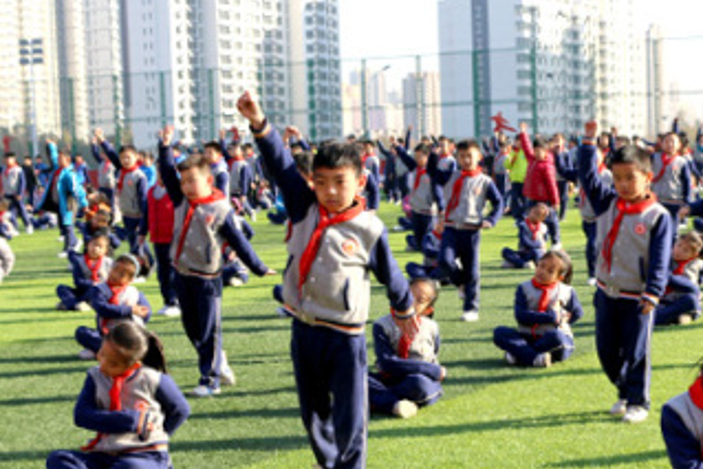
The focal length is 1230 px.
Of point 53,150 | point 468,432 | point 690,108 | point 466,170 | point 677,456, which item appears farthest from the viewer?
point 690,108

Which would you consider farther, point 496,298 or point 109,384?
point 496,298

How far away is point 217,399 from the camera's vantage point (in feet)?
31.4

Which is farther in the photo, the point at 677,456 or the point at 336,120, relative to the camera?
the point at 336,120

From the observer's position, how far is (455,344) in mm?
11839

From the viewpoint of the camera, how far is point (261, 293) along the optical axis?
16.5m

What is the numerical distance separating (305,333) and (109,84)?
41.7 meters

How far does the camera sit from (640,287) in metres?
7.98

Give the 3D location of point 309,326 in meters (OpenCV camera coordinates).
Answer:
(-0.21, 0.46, 6.09)

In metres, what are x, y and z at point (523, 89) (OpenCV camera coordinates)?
(5.99, -5.05, 42.83)

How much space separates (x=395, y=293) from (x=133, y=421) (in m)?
1.59

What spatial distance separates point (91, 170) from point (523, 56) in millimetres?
15985

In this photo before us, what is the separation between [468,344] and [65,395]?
3.91 m

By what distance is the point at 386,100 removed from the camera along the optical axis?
4588 cm

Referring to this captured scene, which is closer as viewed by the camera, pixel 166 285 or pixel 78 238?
pixel 166 285

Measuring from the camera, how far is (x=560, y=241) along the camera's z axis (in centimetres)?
2204

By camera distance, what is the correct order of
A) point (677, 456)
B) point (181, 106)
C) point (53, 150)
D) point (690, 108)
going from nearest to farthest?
point (677, 456)
point (53, 150)
point (690, 108)
point (181, 106)

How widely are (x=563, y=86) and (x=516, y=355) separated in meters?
34.8

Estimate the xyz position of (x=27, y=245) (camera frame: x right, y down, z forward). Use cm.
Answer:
(-674, 24, 2591)

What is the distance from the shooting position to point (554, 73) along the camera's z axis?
45.7m

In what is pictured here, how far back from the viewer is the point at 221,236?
32.1ft

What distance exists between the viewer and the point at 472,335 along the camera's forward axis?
1233cm

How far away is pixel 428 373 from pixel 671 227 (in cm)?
209
